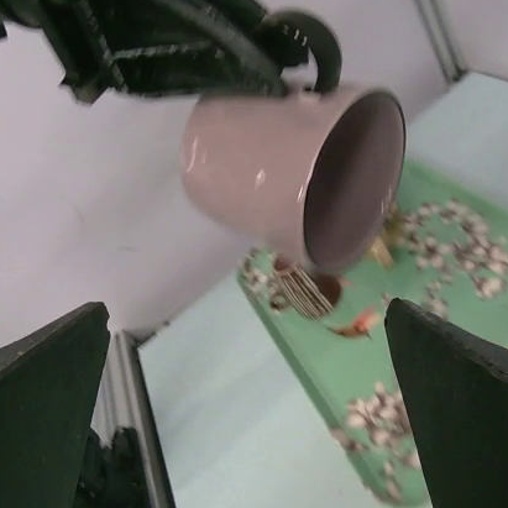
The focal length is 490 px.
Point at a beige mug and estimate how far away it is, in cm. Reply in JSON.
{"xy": [298, 171], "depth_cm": 19.8}
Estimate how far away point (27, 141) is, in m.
0.65
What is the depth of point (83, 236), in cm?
75.1
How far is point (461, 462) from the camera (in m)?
0.10
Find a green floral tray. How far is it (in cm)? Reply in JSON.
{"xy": [462, 252], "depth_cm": 55.9}
